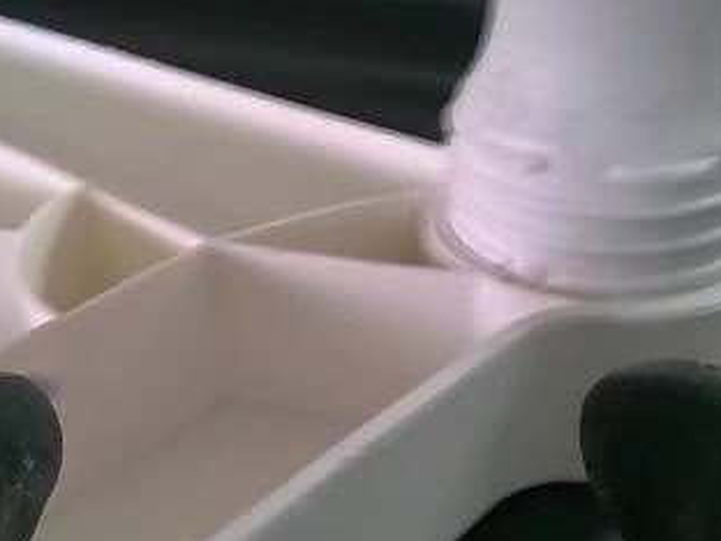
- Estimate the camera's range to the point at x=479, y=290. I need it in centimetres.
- 15.7 cm
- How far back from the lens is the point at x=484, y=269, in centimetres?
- 15.7 cm
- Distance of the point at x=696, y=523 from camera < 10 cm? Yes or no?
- yes
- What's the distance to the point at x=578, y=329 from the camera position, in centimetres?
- 15.2 cm
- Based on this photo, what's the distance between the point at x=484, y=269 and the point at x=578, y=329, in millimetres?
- 18 mm
